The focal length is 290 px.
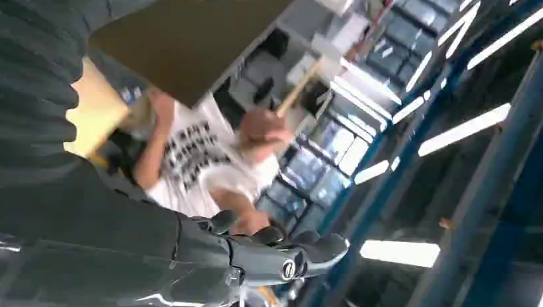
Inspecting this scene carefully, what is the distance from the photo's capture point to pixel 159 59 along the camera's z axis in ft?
1.244

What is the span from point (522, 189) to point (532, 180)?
10.6 centimetres

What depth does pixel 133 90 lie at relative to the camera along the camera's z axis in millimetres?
672

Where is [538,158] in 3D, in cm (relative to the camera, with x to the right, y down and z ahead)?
(209.4, 4.0, 224.4)

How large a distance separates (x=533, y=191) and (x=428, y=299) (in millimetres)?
1174

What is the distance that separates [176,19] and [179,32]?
0.081ft

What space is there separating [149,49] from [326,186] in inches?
180.44

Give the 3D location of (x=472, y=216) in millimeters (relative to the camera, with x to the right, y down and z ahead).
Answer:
(1676, 528, 2377)

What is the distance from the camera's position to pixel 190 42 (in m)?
0.387

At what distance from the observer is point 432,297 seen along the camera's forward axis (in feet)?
7.368

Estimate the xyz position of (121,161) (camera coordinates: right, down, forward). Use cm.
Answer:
(-50.2, 2.8, 96.8)

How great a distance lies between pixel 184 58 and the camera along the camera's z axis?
0.377 metres

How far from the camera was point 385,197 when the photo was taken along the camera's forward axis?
12.927 ft

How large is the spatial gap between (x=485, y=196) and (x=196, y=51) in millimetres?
2814

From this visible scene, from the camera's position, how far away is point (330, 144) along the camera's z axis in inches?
188.28

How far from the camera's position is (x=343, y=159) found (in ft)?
15.682

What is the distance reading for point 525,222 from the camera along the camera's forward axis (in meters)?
2.190
